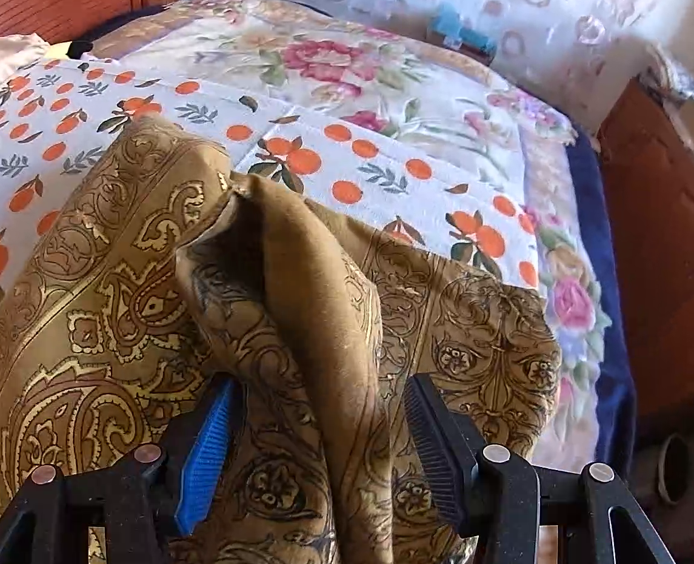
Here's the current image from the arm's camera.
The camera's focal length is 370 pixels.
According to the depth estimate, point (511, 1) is 127.2 centimeters from the camera.
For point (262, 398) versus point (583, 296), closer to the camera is point (262, 398).
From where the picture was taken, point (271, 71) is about 73.3 centimeters away.
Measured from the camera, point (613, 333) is 57.5 centimeters away.
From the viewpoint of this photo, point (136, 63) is 59.9 centimeters away.
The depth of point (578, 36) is 125.2 centimeters.
